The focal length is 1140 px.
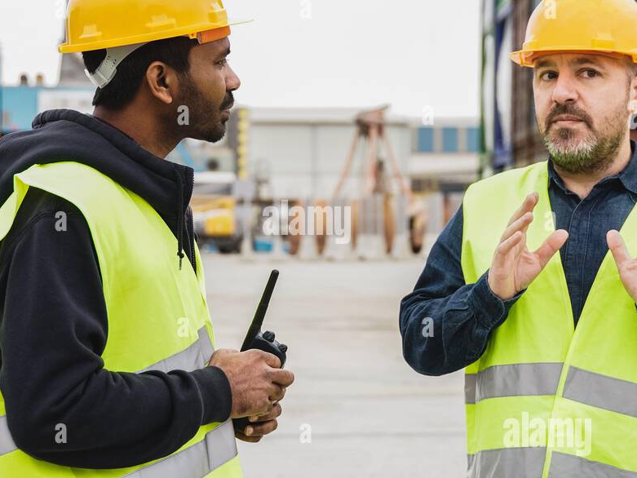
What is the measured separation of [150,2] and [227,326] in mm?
12436

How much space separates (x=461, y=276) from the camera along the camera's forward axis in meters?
2.75

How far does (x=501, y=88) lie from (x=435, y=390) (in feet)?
40.0

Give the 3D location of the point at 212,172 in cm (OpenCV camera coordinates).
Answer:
(-355, -222, 3829)

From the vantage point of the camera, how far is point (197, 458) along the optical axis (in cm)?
209

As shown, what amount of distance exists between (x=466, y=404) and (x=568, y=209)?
522 mm

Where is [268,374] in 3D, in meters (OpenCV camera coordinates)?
(-0.09, 0.25, 2.12)

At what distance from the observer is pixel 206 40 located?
7.15 feet

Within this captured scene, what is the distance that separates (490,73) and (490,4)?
1470 millimetres

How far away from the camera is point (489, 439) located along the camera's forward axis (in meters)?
2.53

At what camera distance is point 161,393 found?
1.92 m

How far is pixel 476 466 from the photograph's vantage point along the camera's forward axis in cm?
259

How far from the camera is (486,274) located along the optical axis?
2450 millimetres

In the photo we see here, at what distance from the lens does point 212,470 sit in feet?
6.99

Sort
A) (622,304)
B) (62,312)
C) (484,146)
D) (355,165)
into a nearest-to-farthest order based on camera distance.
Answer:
(62,312) < (622,304) < (484,146) < (355,165)

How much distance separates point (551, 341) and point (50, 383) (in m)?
1.16

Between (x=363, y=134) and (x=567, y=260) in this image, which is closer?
(x=567, y=260)

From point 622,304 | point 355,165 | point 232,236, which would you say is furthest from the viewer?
point 355,165

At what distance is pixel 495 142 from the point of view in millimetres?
21212

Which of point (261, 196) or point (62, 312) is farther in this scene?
point (261, 196)

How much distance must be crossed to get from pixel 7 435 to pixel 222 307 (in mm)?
15448

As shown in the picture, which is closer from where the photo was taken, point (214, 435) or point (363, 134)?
point (214, 435)

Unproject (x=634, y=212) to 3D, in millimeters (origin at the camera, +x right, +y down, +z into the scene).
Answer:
(702, -59, 2552)
